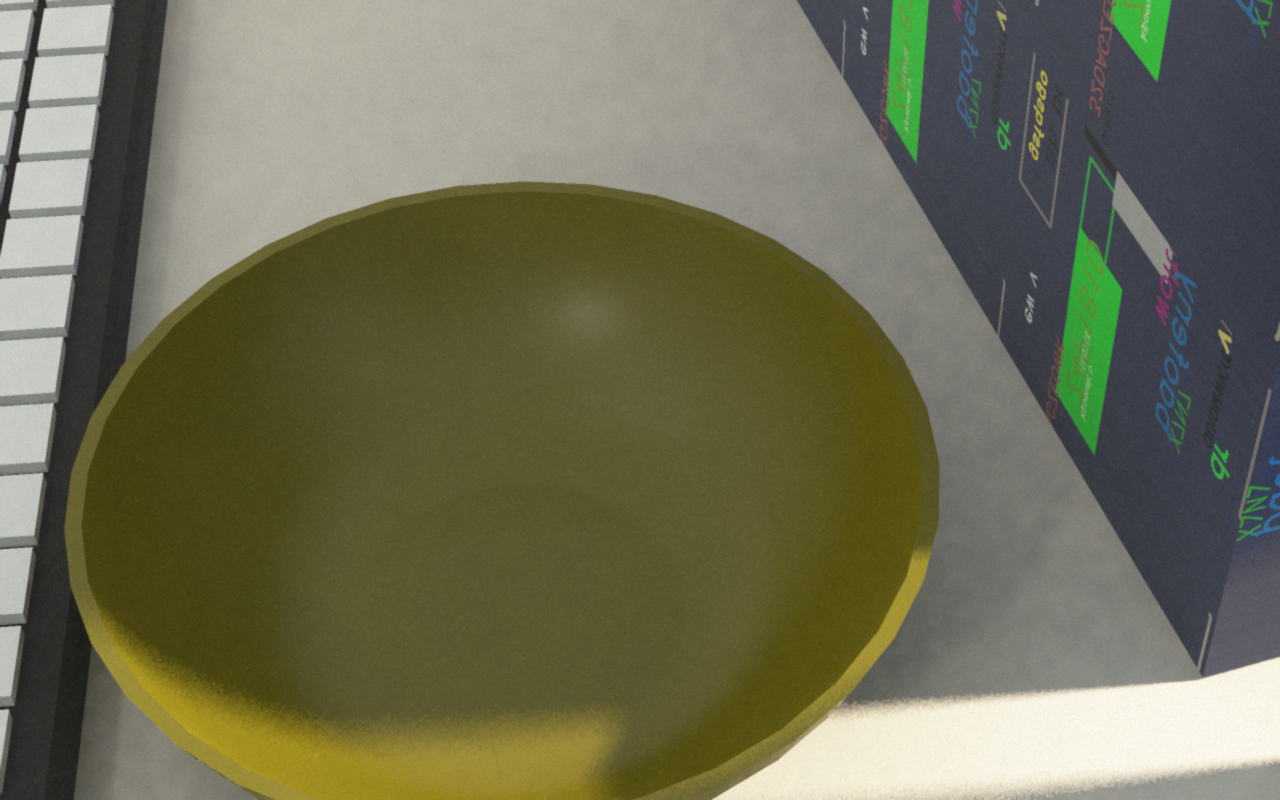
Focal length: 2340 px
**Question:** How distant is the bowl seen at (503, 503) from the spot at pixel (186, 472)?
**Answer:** I get 6.3 centimeters.

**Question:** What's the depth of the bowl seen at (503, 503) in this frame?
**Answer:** 46.6 centimeters or so.

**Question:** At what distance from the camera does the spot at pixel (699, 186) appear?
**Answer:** 53.7 centimeters.

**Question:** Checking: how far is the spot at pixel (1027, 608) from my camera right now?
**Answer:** Estimated at 44.9 centimeters.

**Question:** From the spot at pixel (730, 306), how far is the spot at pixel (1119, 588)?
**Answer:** About 9.4 centimeters.

